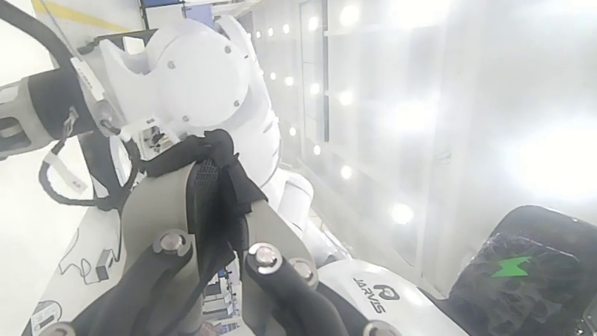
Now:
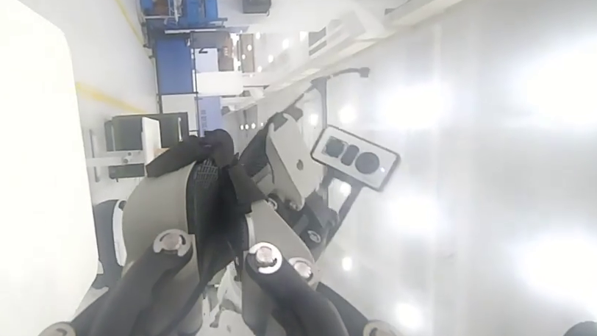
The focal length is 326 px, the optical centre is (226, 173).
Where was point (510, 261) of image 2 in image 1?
[504, 157]
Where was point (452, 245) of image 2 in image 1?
[449, 147]
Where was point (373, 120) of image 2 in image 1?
[377, 21]
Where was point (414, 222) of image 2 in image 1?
[413, 126]
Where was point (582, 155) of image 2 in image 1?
[595, 42]
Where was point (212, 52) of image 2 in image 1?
out of view
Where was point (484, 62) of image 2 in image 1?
out of view
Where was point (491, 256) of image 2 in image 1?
[486, 155]
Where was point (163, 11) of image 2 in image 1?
out of view
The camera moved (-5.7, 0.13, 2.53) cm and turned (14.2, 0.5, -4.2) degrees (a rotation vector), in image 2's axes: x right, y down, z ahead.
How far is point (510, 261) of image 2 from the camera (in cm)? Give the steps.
Same point in image 1: (504, 157)
Lens distortion: small
Without the rotation = (504, 157) rotated by (-14.2, -0.5, 4.2) degrees = (504, 259)
Parallax in x = 504 − 510 = -6 px, too small to triangulate
Depth ≈ 392.4 cm
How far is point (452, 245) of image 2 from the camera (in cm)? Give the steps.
Same point in image 1: (449, 147)
Lens distortion: small
Without the rotation = (449, 147) rotated by (-14.2, -0.5, 4.2) degrees = (447, 245)
Parallax in x = 447 − 452 = -5 px, too small to triangulate
Depth ≈ 456.2 cm
